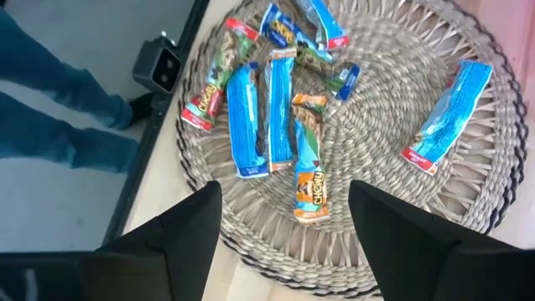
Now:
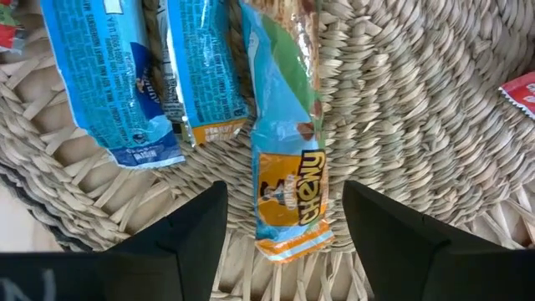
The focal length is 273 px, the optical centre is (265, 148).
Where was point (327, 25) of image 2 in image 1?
[327, 128]
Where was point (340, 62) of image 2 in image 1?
[333, 142]
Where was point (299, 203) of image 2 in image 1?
[313, 193]
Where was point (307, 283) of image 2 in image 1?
[318, 247]
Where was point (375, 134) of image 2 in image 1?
[349, 172]
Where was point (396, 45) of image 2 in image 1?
[356, 136]
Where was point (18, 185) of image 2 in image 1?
[193, 186]
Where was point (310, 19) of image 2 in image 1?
[318, 125]
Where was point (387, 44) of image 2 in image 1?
[352, 136]
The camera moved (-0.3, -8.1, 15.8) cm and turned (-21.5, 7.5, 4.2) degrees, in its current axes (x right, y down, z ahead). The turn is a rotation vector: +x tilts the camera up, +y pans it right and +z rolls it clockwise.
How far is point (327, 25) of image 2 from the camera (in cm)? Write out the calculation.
In image 1: (327, 128)
Lens distortion: small
Without the rotation = (327, 128) rotated by (21.5, -7.5, -4.2) degrees = (289, 15)
Shift in x = 289 - 327 = -38 px
Pixels from centre = 289 - 265 = 24 px
Depth = (focal length * move right - pixels from centre * move ahead) / shift = (273 * (-0.3) - 24 * 15.8) / (-38) = (-81.9 - 379.2) / (-38) = -461.1 / (-38) = 12.1 cm
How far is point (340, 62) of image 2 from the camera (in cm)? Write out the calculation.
In image 1: (333, 142)
Lens distortion: small
Without the rotation = (333, 142) rotated by (21.5, -7.5, -4.2) degrees = (295, 31)
Shift in x = 295 - 340 = -45 px
Pixels from centre = 295 - 265 = 30 px
Depth = (focal length * move right - pixels from centre * move ahead) / shift = (273 * (-0.3) - 30 * 15.8) / (-45) = (-81.9 - 474) / (-45) = -555.9 / (-45) = 12.4 cm
